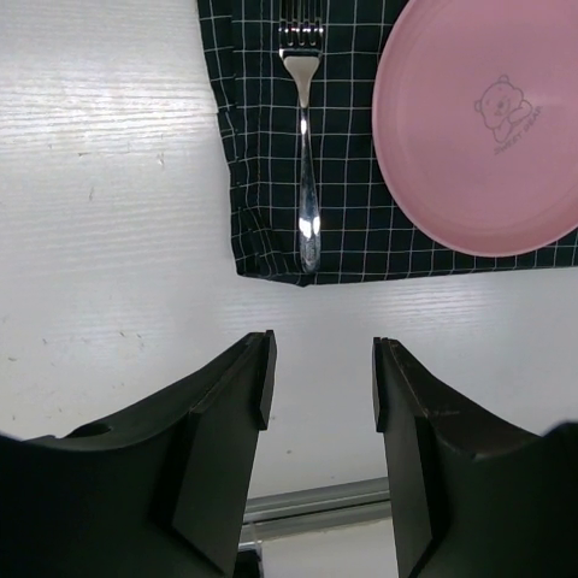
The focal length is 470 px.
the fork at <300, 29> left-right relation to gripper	left
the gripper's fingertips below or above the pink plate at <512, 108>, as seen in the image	below
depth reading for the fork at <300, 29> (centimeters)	28.2
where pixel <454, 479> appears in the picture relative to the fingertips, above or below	below
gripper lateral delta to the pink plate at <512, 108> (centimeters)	right 12.4
